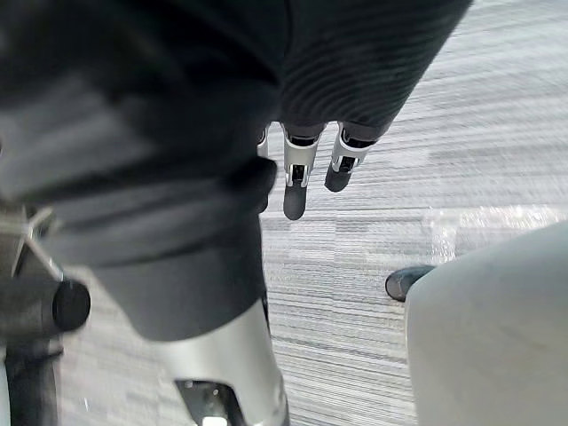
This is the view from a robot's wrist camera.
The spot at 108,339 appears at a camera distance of 0.798 m.
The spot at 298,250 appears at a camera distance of 0.577 m.
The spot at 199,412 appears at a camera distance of 0.063 m.
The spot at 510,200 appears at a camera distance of 0.436 m.
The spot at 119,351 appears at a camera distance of 0.777 m.
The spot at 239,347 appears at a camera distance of 0.062 m.
